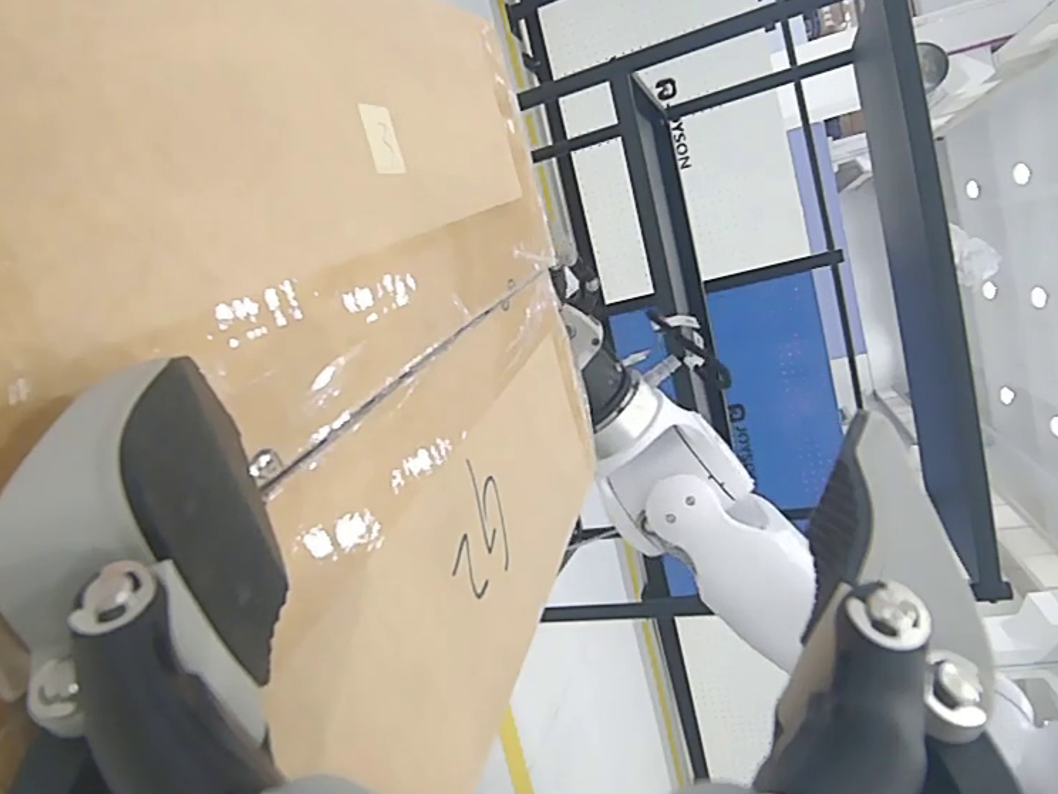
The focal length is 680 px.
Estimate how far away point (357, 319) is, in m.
0.201
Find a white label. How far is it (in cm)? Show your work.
Location: (380, 127)
Edges: (372, 105), (392, 173)
Apparent size = √((392 − 372)² + (173 − 105)²) = 71 px
True size ≈ 2.5 cm
Distance from the camera = focal length × true size ÷ apparent size = 680 × 2.5 ÷ 71 = 23.9 cm
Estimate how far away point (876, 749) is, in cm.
6.6
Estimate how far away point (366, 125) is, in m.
0.228
